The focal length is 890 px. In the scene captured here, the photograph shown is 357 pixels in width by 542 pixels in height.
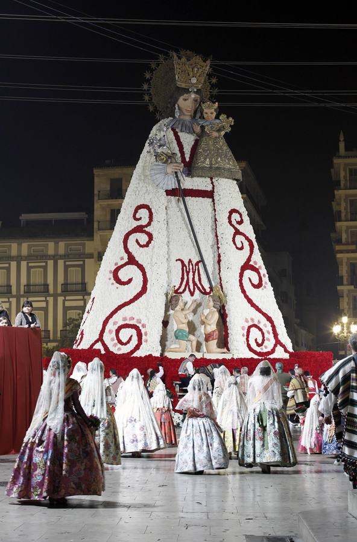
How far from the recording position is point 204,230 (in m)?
27.0

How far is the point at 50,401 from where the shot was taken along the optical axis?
368 inches

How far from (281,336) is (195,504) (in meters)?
17.2

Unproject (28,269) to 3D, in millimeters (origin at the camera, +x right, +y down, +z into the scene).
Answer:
(-9227, -92, 54688)

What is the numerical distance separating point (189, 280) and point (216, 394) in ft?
27.3

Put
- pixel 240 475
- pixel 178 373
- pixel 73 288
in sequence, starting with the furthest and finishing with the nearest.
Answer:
pixel 73 288 > pixel 178 373 > pixel 240 475

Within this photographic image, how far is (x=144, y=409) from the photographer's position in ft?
50.5

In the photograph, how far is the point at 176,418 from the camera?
72.9ft

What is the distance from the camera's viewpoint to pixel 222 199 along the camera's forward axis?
89.5 ft

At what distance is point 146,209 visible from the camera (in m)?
26.7

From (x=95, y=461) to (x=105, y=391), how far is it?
4291mm

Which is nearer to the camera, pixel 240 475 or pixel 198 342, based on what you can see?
pixel 240 475

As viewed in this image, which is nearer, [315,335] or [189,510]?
[189,510]

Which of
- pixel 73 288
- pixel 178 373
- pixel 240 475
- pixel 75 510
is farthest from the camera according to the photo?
pixel 73 288

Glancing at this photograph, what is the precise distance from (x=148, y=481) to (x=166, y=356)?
13.4 meters

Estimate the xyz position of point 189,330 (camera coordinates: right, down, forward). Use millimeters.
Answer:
(333, 1794, 26656)

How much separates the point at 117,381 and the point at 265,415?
31.0 ft

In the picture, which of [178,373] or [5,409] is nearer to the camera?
[5,409]

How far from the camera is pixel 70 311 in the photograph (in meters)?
53.4

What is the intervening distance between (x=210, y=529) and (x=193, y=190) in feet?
66.0

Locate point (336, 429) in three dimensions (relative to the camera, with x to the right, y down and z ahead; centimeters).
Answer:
(139, 139, 784)

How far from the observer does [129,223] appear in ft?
87.5

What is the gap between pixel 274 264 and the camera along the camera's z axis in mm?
56344
